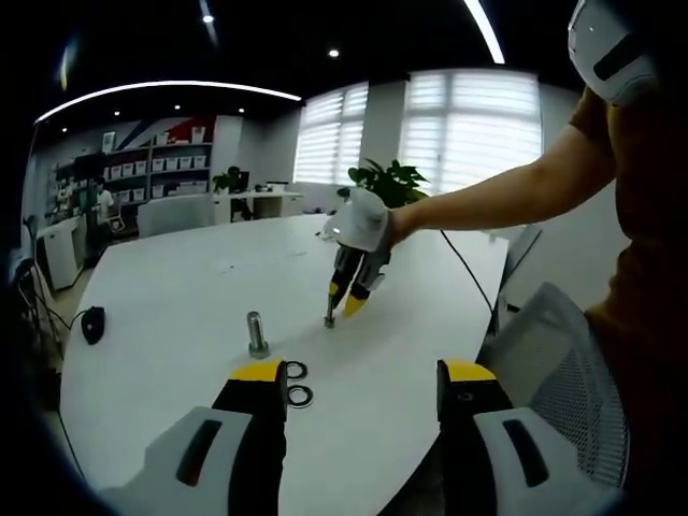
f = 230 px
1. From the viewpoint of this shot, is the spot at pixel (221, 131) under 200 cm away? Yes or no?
No.
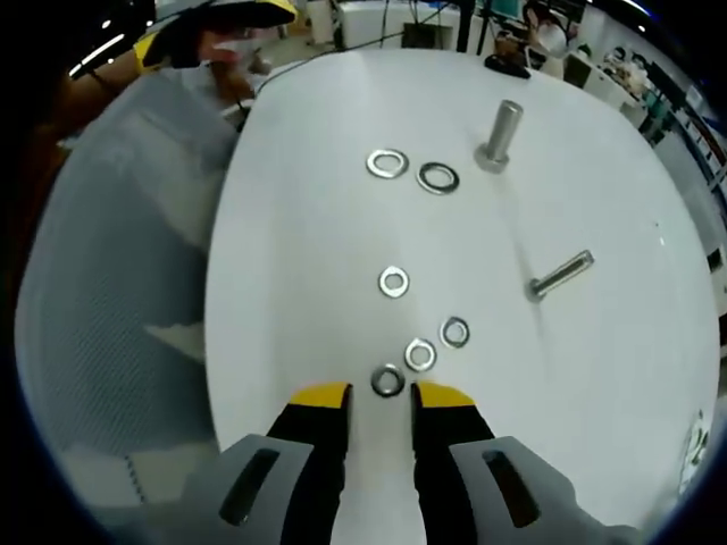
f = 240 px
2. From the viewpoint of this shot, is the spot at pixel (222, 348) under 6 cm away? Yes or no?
No.
